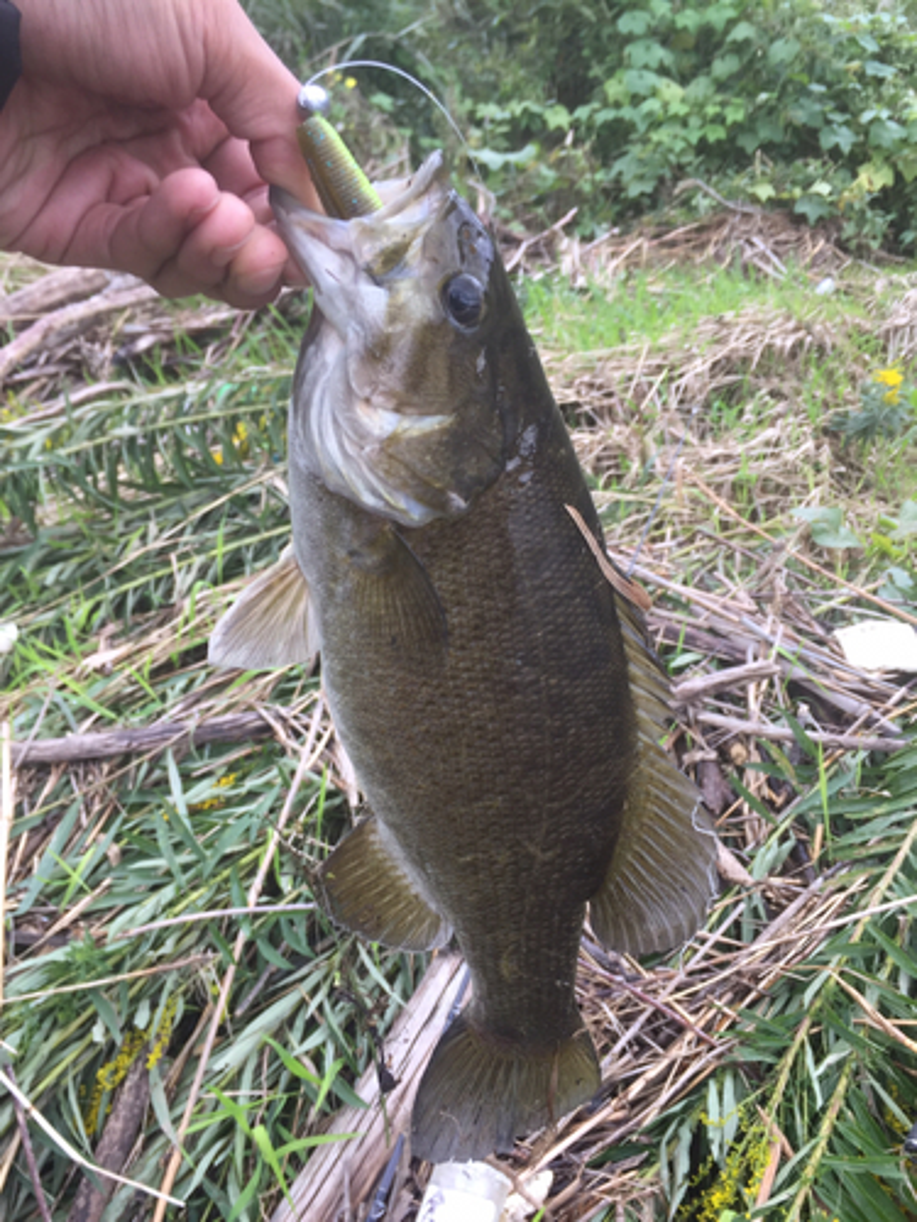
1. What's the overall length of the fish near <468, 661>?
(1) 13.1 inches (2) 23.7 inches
1
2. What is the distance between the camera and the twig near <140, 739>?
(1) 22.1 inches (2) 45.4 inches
1
